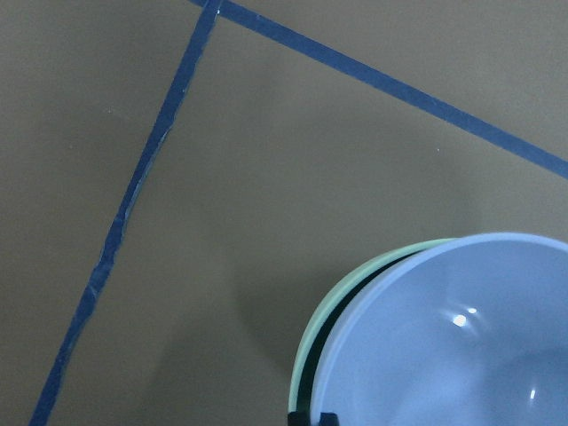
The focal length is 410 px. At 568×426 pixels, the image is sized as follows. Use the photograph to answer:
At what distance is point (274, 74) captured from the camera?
239 mm

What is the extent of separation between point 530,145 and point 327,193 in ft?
0.42

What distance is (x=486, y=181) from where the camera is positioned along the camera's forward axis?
252 millimetres

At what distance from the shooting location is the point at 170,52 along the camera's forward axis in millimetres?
233

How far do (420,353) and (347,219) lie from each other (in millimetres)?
84

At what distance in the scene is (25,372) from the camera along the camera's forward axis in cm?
23.5

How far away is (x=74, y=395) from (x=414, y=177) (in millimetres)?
238

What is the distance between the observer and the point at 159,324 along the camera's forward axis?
242mm

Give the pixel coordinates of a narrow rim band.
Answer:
[343, 286]

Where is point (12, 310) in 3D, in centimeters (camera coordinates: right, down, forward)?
(-15.5, 5.4, 23.4)

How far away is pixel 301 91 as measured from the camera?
241mm

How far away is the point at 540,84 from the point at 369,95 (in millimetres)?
106

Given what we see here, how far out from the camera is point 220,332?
0.805ft

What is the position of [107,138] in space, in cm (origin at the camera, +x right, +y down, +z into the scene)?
(-10.0, -4.3, 23.4)

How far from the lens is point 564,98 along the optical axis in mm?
252
